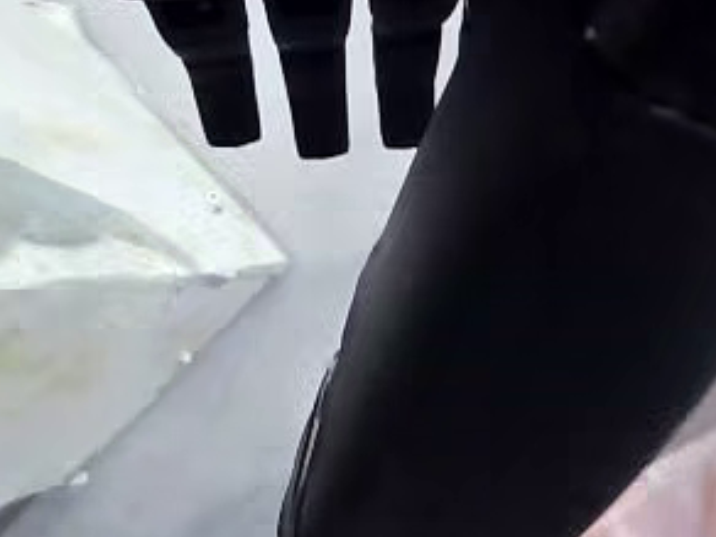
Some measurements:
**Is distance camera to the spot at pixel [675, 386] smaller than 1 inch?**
no

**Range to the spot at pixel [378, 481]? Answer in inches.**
3.1 inches

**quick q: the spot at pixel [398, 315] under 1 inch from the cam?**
no

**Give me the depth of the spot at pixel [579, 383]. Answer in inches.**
2.5 inches

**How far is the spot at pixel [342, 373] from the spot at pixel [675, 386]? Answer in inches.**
1.3 inches

